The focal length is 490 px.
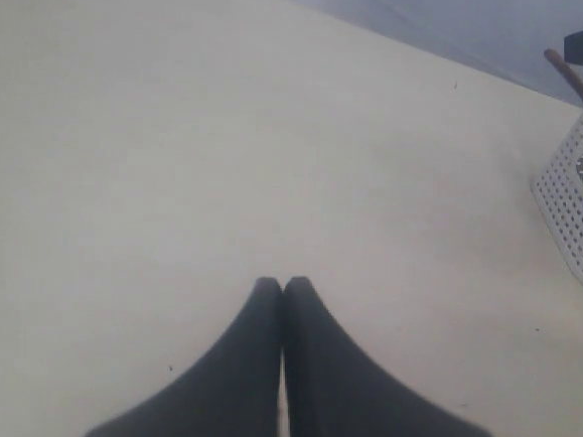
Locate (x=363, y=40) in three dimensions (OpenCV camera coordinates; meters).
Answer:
(0.092, -0.225, 0.620)

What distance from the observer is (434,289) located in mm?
348

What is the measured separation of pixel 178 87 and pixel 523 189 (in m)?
0.338

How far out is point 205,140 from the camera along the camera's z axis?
38.1 centimetres

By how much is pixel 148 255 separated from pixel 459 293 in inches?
8.38

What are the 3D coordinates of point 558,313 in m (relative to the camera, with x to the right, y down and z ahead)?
(0.195, 0.069, 0.373)

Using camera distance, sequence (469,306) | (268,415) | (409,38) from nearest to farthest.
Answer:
(268,415)
(469,306)
(409,38)

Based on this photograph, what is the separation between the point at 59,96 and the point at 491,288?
1.138 feet

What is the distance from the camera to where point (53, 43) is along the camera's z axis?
40.5 cm

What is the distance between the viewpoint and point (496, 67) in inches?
28.83

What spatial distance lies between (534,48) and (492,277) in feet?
1.569

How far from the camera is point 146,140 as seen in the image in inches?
14.18

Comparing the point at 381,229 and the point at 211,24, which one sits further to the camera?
the point at 211,24

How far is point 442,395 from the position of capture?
0.292 metres

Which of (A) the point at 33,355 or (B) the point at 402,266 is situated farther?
(B) the point at 402,266

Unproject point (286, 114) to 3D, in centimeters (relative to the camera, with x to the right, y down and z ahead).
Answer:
(-0.5, -9.5, 44.5)

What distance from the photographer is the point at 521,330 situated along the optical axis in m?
0.348

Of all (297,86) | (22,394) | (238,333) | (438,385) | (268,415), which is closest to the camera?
(268,415)

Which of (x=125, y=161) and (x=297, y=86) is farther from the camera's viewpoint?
(x=297, y=86)

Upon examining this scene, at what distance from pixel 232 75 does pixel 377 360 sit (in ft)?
0.971

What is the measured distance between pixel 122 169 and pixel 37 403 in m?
0.157

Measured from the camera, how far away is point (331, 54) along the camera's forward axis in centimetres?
56.3

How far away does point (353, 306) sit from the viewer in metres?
0.315
